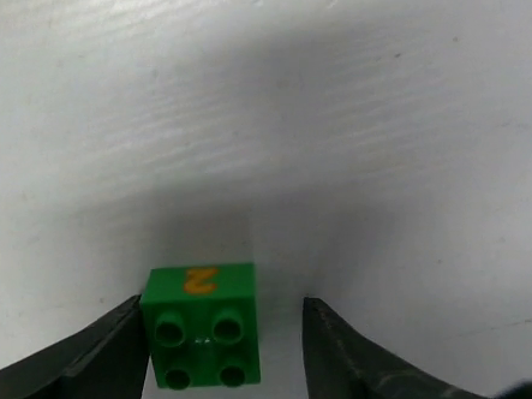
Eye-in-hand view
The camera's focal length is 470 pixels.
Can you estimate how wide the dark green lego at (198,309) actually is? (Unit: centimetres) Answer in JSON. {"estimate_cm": 3.0}
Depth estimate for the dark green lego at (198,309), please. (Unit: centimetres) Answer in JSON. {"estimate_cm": 12.7}
